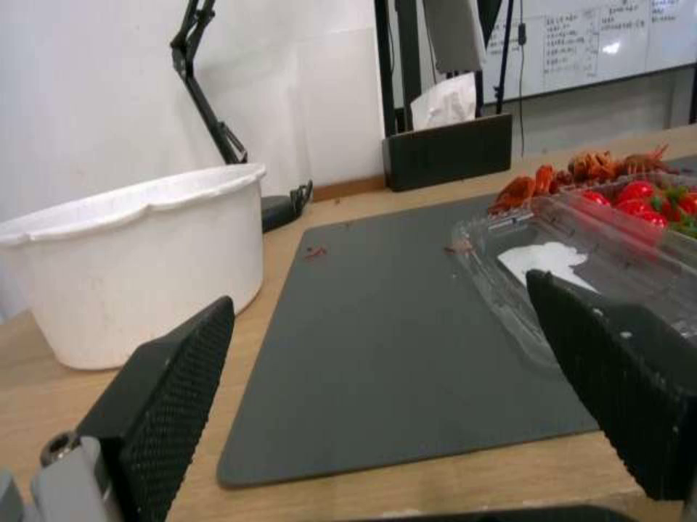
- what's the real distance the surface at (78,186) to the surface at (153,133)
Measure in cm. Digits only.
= 20.0
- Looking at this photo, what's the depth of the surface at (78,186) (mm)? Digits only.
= 774
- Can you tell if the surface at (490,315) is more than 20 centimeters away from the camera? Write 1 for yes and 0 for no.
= 1
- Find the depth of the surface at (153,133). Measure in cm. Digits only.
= 75.0
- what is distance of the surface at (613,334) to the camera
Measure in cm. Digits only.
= 8.3
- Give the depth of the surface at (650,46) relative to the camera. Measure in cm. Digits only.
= 241.9
